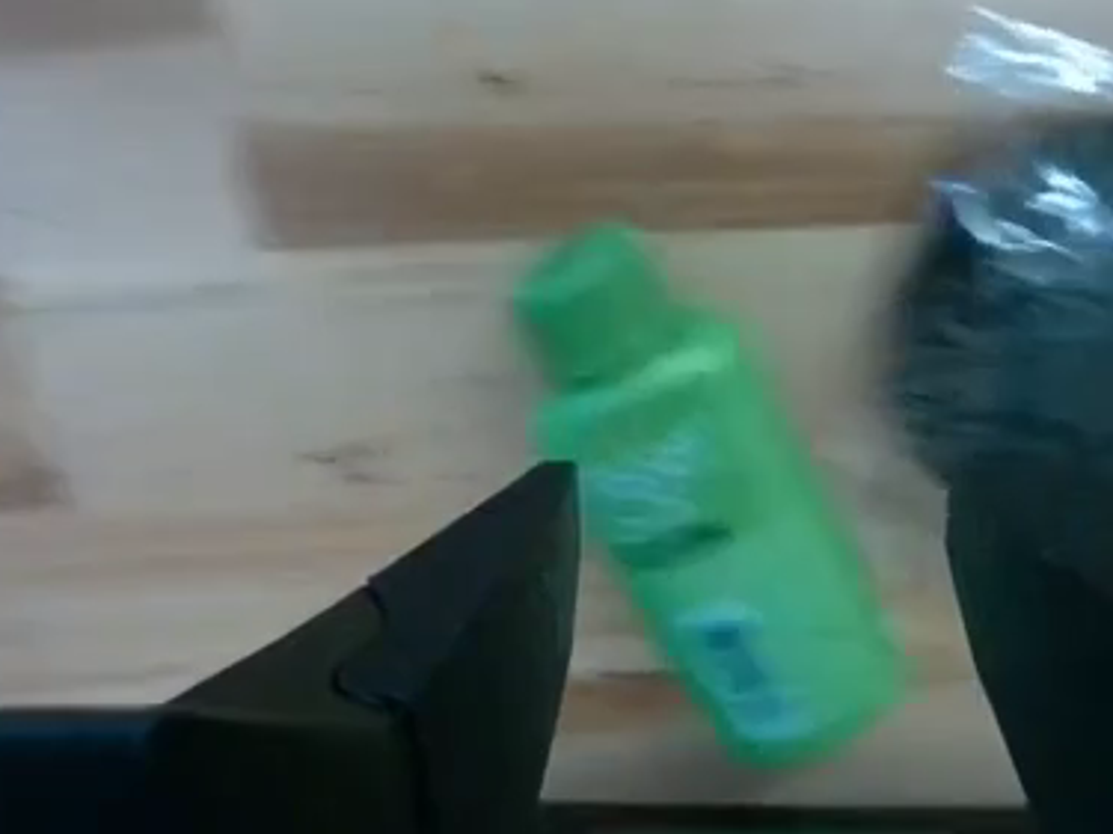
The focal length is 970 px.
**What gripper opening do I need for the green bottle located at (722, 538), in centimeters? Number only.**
3.6

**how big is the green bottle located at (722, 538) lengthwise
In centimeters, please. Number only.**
9.7

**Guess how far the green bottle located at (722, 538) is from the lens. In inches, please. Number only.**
6.0

